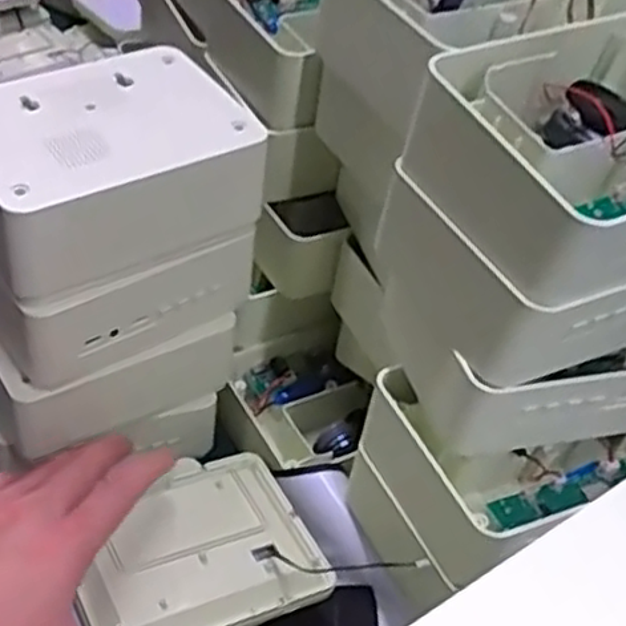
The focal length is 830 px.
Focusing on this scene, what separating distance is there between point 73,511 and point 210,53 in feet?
1.01

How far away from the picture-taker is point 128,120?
0.41 meters

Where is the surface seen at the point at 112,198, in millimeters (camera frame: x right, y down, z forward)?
(-91, -51, 370)

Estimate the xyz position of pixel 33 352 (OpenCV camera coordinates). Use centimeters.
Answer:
(-14.0, 2.0, 39.9)

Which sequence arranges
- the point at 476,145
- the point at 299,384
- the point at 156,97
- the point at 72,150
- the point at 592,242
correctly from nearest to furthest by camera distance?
1. the point at 592,242
2. the point at 476,145
3. the point at 72,150
4. the point at 156,97
5. the point at 299,384

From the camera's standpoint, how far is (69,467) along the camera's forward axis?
0.39 m

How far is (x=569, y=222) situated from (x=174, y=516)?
0.833ft

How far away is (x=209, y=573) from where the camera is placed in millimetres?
418

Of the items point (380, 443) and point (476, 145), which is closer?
point (476, 145)

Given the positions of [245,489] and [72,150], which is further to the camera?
[245,489]

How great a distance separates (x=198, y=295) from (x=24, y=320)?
0.10 meters

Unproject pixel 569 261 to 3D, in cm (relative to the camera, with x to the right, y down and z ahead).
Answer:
(9.0, -1.7, 31.4)

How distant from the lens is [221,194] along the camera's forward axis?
0.41m

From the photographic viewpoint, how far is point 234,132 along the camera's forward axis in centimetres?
41.3

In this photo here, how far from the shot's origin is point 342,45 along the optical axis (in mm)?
454

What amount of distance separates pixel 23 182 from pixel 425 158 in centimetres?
17.5

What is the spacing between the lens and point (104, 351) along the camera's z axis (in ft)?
1.40

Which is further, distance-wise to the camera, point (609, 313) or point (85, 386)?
point (85, 386)

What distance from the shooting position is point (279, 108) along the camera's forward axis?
47.7 cm

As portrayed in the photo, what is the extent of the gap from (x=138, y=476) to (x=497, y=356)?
0.590ft

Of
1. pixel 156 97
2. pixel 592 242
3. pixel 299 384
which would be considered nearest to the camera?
pixel 592 242

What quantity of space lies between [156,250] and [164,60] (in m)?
0.11

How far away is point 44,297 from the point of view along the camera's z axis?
0.38 metres
